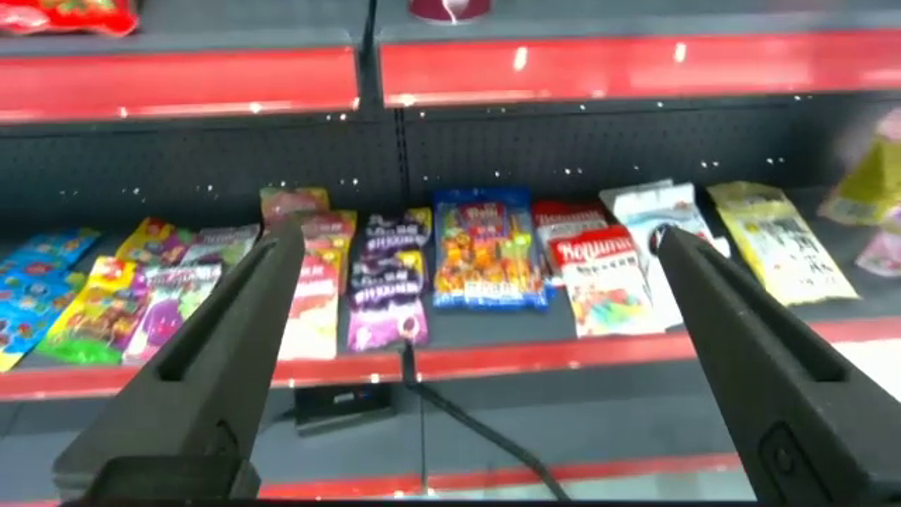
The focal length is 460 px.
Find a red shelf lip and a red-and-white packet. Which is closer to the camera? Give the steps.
Red shelf lip: at (673, 65), depth ≈ 32.4 cm
Red-and-white packet: at (596, 255), depth ≈ 66.2 cm
Depths: 32.4 < 66.2
Closer to the camera: red shelf lip
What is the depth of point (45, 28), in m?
0.322
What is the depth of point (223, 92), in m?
0.324
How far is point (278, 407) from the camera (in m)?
0.921
